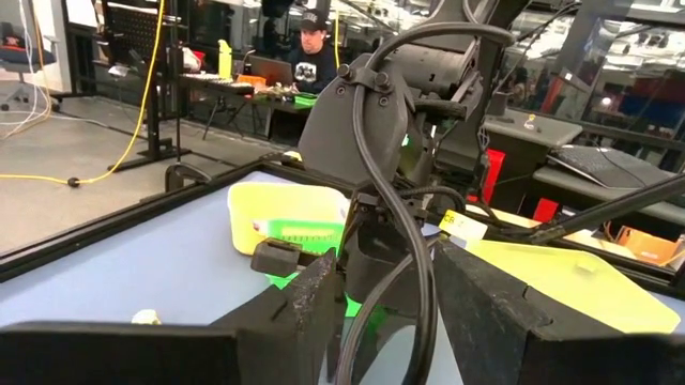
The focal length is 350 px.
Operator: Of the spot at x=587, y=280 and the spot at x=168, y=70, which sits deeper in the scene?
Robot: The spot at x=168, y=70.
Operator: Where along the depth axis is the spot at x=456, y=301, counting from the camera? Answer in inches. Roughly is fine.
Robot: 3 inches.
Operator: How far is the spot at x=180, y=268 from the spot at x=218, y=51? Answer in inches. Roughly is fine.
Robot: 96 inches.
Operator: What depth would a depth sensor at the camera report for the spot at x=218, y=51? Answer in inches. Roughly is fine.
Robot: 96 inches.
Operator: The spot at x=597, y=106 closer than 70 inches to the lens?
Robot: No.
